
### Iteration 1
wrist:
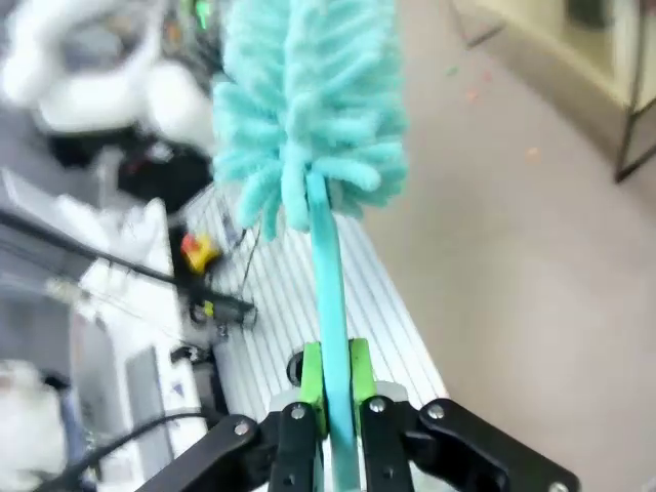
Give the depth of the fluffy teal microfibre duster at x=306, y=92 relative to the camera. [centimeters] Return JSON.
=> {"answer_cm": 11.6}
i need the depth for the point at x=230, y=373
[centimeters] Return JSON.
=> {"answer_cm": 84.0}
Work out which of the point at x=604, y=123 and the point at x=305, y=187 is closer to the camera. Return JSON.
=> {"answer": "point at x=305, y=187"}
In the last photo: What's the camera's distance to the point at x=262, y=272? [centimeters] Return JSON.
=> {"answer_cm": 89.1}

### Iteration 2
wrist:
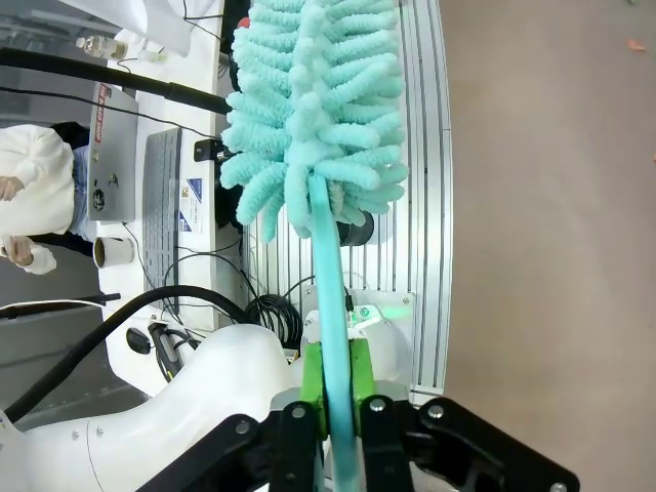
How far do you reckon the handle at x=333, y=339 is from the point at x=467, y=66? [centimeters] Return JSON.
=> {"answer_cm": 47.9}
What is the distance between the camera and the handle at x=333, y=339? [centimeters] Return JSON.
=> {"answer_cm": 11.8}
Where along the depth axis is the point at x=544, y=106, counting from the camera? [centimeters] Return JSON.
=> {"answer_cm": 40.2}
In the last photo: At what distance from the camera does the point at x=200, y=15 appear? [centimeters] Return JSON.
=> {"answer_cm": 73.3}
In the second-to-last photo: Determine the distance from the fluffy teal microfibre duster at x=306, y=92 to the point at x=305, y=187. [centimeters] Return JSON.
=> {"answer_cm": 3.3}
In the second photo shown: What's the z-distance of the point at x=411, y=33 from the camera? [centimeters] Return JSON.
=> {"answer_cm": 62.1}
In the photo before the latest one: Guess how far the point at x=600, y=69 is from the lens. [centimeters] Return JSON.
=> {"answer_cm": 32.7}
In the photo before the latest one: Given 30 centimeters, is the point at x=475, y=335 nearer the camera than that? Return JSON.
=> {"answer": false}
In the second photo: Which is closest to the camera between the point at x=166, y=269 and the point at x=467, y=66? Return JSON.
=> {"answer": "point at x=467, y=66"}
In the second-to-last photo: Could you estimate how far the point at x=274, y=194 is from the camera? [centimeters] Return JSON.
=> {"answer_cm": 13.8}
